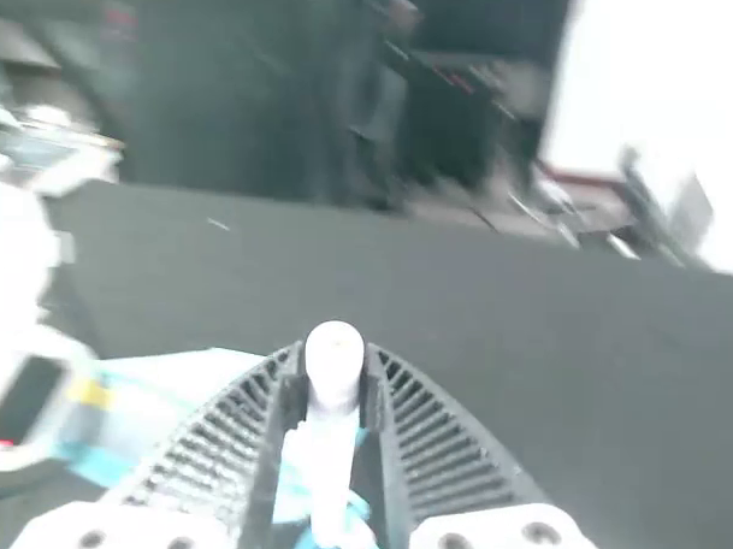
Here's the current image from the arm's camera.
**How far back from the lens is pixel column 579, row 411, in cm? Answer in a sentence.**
Pixel column 579, row 411 has a depth from the camera of 38.6 centimetres.

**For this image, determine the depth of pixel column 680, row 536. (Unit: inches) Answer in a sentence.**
The estimated depth of pixel column 680, row 536 from the camera is 12.9 inches.

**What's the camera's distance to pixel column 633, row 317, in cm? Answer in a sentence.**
Pixel column 633, row 317 sits 44.4 centimetres from the camera.

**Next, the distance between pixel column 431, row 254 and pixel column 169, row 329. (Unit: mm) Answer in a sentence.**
The estimated distance from pixel column 169, row 329 to pixel column 431, row 254 is 241 millimetres.

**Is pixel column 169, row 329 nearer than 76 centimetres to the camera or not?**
yep

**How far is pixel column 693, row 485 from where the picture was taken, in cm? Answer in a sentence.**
In this image, the depth of pixel column 693, row 485 is roughly 34.7 centimetres.

